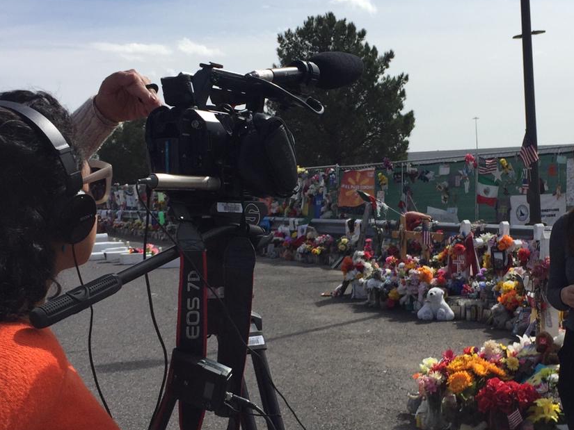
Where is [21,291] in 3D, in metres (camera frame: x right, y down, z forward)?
(-0.39, 0.12, 1.33)

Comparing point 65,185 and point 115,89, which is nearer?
point 65,185

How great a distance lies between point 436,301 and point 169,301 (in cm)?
409

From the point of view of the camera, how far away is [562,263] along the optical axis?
328 cm

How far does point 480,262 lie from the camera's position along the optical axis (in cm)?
1065

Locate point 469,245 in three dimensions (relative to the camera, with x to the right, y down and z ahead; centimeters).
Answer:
(227, 38, 1068)

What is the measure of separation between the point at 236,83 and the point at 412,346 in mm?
6861

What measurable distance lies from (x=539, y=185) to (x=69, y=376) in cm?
1291

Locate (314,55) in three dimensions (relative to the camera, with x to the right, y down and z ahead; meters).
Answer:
(0.07, -0.37, 2.07)

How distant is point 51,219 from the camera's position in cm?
138

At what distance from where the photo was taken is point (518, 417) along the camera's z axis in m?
4.89

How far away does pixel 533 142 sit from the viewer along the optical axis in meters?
13.6

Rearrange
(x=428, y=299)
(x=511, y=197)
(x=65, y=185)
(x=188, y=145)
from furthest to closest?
1. (x=511, y=197)
2. (x=428, y=299)
3. (x=188, y=145)
4. (x=65, y=185)

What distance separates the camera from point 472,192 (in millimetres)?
16179

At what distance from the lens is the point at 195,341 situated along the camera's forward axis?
170 cm

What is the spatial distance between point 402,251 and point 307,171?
30.4 ft

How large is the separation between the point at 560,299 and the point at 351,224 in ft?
42.5

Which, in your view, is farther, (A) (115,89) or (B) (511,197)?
(B) (511,197)

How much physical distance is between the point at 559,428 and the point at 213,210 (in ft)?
12.3

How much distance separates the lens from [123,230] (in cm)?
3264

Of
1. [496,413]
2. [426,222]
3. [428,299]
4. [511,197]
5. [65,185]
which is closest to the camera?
[65,185]

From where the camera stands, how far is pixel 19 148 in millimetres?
1360

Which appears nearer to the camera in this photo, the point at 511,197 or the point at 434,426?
the point at 434,426
